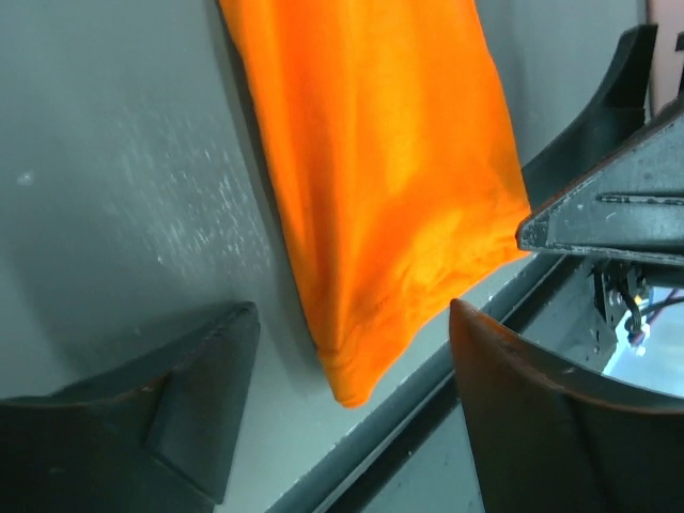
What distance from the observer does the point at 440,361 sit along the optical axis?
0.247 m

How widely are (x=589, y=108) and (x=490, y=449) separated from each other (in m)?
0.212

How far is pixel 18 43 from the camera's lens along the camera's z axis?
0.343 feet

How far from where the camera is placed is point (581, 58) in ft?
1.042

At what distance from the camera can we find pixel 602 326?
37.4 centimetres

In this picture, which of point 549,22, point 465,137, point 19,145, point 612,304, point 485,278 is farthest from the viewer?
point 612,304

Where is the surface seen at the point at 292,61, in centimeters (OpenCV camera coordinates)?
(-1.9, -6.6, 14.0)

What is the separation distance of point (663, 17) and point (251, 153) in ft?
1.520

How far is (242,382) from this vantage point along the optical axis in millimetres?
132

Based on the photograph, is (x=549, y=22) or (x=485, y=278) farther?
(x=549, y=22)

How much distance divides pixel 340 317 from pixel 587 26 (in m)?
0.318

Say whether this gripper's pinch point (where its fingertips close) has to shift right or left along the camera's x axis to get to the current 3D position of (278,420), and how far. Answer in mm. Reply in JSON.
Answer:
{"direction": "left", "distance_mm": 28}

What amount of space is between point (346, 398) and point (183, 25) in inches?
5.61

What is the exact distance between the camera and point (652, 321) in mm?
477

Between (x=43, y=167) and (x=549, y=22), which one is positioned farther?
(x=549, y=22)

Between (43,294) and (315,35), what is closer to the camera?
(43,294)

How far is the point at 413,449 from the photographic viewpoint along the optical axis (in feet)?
0.730

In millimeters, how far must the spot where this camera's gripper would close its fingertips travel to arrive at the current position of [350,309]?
14

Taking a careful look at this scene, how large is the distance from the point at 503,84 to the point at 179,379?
0.804 ft

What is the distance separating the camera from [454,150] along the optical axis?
7.67 inches

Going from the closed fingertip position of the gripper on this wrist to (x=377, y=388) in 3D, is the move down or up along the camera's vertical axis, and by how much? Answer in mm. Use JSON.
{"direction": "down", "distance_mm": 44}

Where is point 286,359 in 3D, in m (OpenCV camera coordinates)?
(-0.024, 0.040, 0.164)

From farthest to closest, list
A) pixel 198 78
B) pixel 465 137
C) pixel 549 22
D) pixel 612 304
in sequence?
pixel 612 304, pixel 549 22, pixel 465 137, pixel 198 78

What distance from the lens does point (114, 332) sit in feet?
0.406

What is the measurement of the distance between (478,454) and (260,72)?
134mm

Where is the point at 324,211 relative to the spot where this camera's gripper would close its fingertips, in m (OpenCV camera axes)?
(-0.009, -0.036, 0.002)

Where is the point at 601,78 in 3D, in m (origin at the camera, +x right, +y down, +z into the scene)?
(0.211, -0.149, 0.344)
